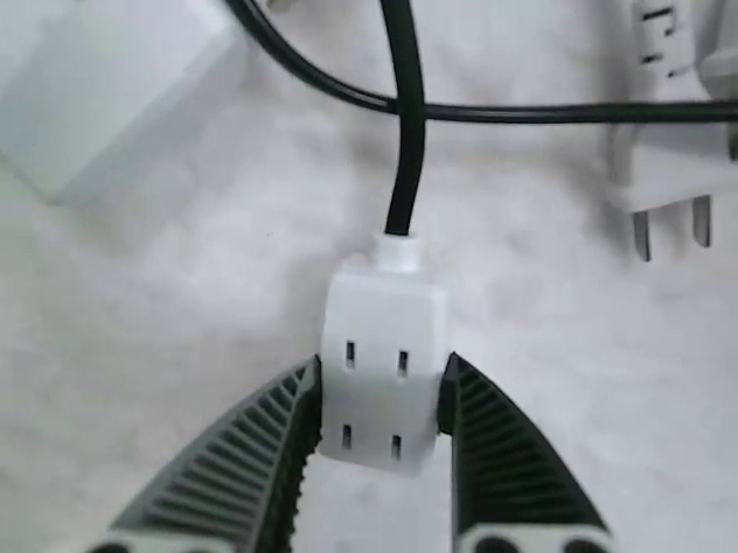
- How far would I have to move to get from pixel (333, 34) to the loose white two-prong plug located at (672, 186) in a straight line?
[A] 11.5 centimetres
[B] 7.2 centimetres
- B
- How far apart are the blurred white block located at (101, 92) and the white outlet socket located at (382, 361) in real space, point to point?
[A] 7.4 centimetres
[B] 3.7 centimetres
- A
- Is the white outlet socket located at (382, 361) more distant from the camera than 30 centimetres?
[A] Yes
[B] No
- B
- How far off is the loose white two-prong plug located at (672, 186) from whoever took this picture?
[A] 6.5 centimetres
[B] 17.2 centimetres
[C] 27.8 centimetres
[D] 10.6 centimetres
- D
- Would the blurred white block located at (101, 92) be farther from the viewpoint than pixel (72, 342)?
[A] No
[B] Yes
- A
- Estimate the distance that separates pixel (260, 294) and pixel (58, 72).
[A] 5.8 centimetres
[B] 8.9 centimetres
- A
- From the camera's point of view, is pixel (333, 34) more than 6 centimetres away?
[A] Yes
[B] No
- A
